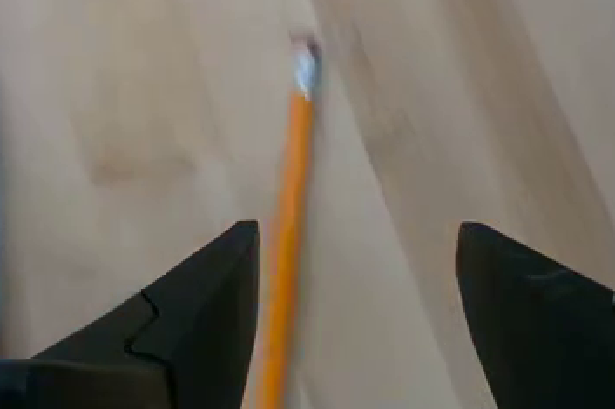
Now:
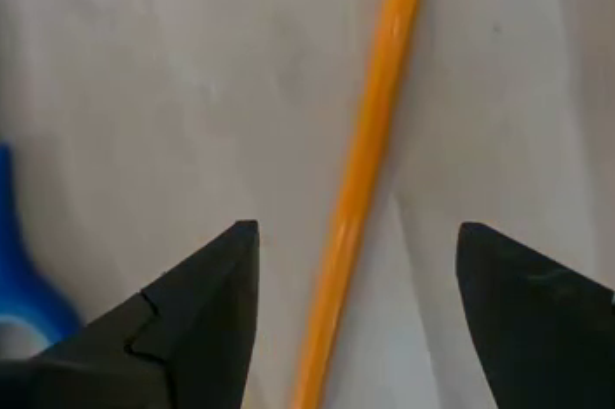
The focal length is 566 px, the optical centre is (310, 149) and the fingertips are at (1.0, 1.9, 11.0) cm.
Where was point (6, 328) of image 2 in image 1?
out of view
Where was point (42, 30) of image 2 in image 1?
[42, 286]
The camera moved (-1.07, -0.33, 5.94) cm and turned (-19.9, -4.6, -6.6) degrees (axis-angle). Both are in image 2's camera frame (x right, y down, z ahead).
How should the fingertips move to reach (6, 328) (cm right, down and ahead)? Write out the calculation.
Same point in image 1: out of view, so can't triangulate
Depth ≈ 12.9 cm
Right of the camera = (x - centre x) × depth / focal length = (6 - 310) × 12.9 / 566 = -6.9 cm
Down from the camera = (y - centre y) × depth / focal length = (328 - 149) × 12.9 / 566 = 4.1 cm
From the fingertips = (right, down, depth) - fingertips = (-6.9, 4.1, 12.9) - (1.0, 1.9, 11.0) = (-7.9, 2.2, 1.9) cm
Between the fingers? no
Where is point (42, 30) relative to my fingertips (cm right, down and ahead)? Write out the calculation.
Same point in image 1: (42, 286)
Lens distortion: small
With the camera's turn undone = (42, 286) rotated by (19.9, 4.6, 6.6) degrees = (97, 58)
Parallax in x = 97 - 42 = 55 px
Pixels from centre = 97 - 310 = -213 px
Depth = (focal length × move right - pixels from centre × move ahead) / parallax = (566 × (-1.07) - (-213) × 5.94) / 55 = (-605.62 - (-1265.22)) / 55 = 659.6 / 55 = 12.0 cm
Right of the camera = (x - centre x) × depth / focal length = (42 - 310) × 12.0 / 566 = -5.7 cm
Down from the camera = (y - centre y) × depth / focal length = (30 - 149) × 12.0 / 566 = -2.5 cm
From the fingertips = (right, down, depth) - fingertips = (-5.7, -2.5, 12.0) - (1.0, 1.9, 11.0) = (-6.7, -4.4, 1.0) cm
Between the fingers? no
